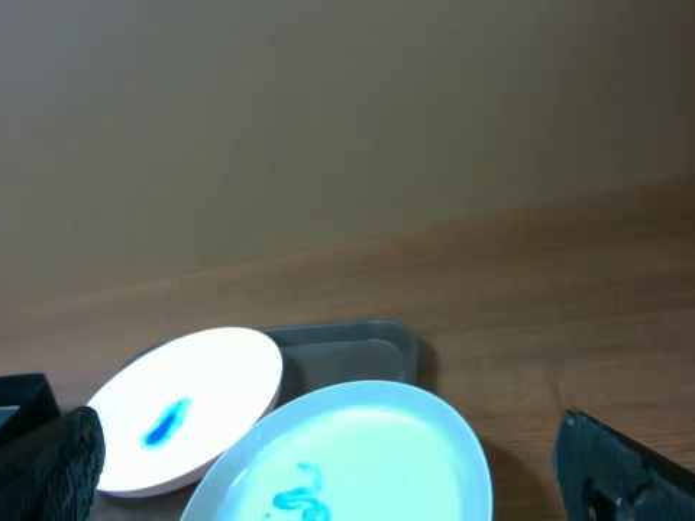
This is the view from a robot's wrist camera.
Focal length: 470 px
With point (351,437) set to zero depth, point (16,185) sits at 0.317 metres.
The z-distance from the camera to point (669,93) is 0.524 metres.
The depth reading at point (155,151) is 0.598 metres.
